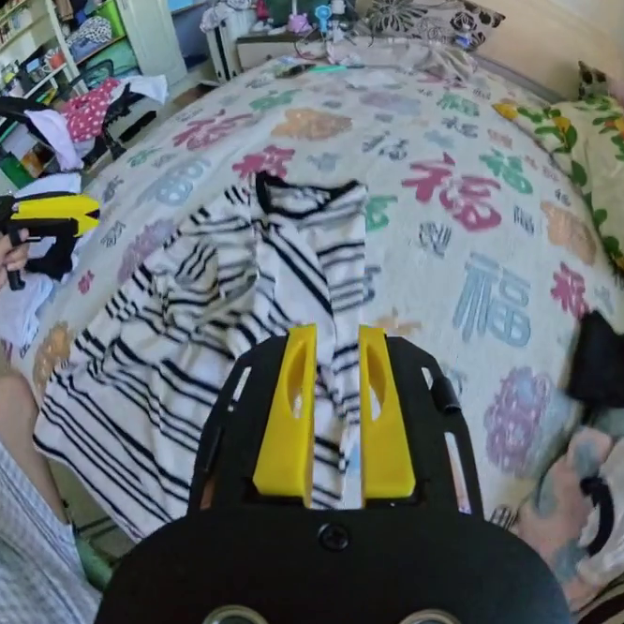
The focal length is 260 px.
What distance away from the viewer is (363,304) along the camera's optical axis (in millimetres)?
354

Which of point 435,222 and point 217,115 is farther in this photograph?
point 217,115

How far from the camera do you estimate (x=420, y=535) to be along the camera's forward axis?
0.125 ft

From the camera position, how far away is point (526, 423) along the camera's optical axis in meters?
0.270

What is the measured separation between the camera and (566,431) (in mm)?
256

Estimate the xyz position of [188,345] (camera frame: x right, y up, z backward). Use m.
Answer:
(-0.175, -0.044, -0.351)

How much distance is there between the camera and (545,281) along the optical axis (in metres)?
0.354

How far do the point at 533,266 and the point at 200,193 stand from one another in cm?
64.8

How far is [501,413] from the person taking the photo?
28.0 cm

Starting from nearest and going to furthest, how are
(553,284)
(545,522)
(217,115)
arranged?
1. (545,522)
2. (553,284)
3. (217,115)

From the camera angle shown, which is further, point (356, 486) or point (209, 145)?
point (209, 145)

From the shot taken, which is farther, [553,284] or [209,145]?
[209,145]

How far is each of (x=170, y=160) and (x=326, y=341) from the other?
605 millimetres

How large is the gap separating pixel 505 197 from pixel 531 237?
10.9 centimetres

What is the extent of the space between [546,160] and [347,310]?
807 mm

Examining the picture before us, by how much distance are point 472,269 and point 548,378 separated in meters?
0.214

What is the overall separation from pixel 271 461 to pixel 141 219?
1.910 feet

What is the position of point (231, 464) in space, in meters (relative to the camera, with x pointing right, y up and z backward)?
(-0.023, -0.040, -0.062)

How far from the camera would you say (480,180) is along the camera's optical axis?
1.494ft

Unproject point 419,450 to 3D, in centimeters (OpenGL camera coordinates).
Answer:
(2.9, -3.7, -6.1)

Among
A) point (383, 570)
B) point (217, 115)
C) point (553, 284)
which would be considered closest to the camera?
point (383, 570)

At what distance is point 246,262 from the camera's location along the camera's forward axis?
0.395 metres

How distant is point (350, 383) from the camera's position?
31.4 centimetres
